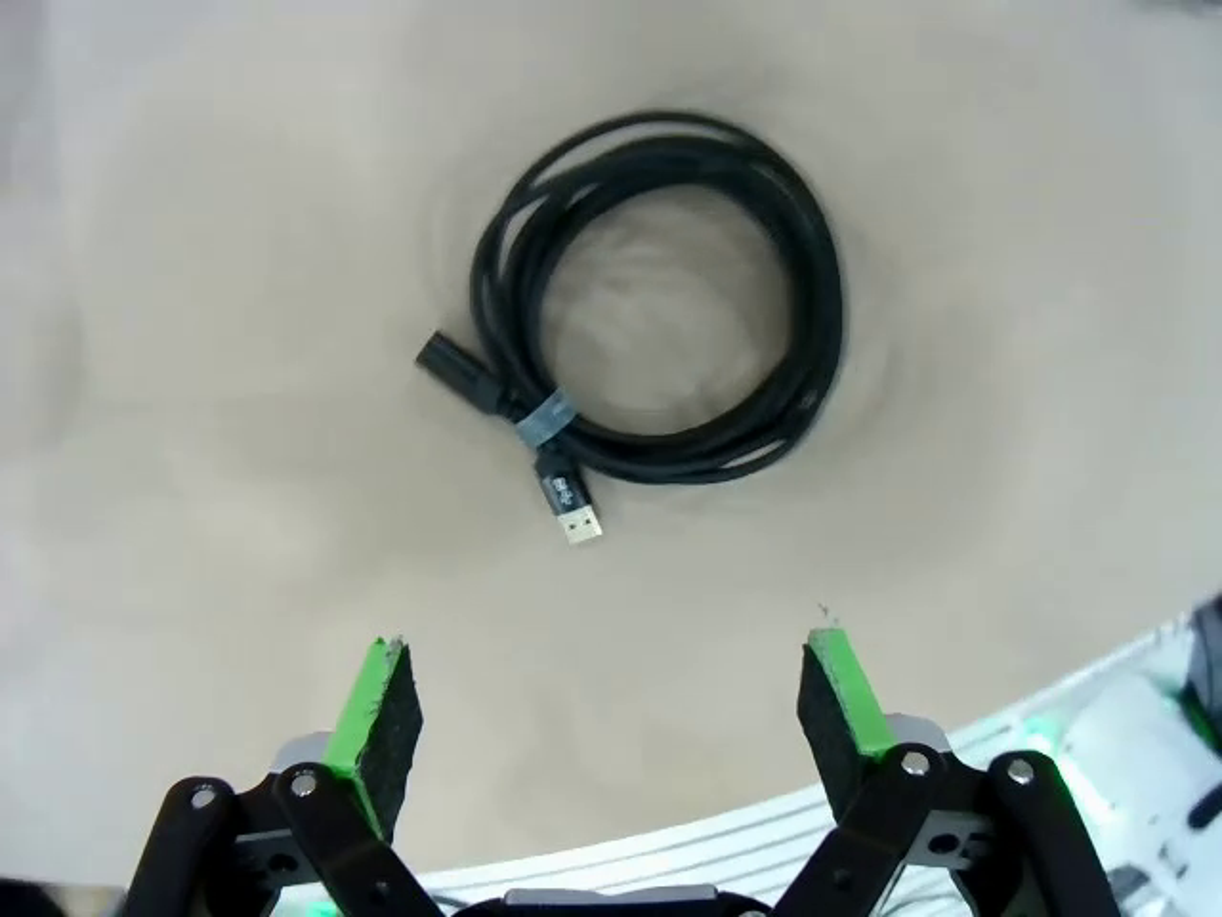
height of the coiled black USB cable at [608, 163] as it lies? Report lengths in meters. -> 0.020 m.
